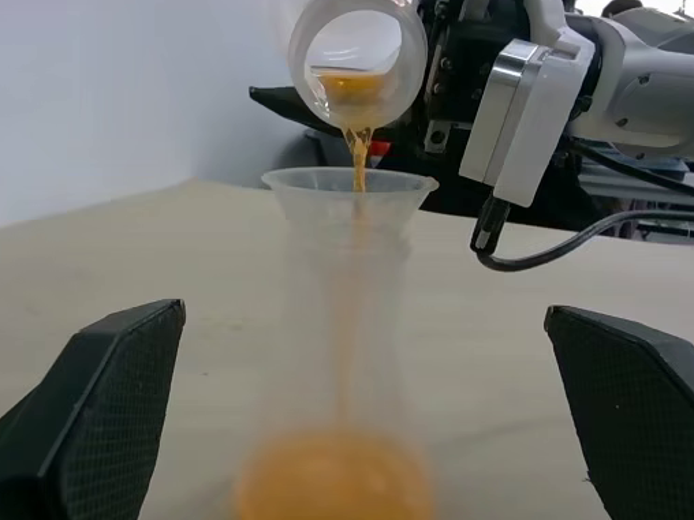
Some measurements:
I need to know: is the point at (618, 406) nearer the camera than the point at (682, 23) is? Return a boolean. true
How much distance separates the camera from the point at (571, 70)? 0.178 m
How far back from the lens is the point at (70, 441)? 0.058 m
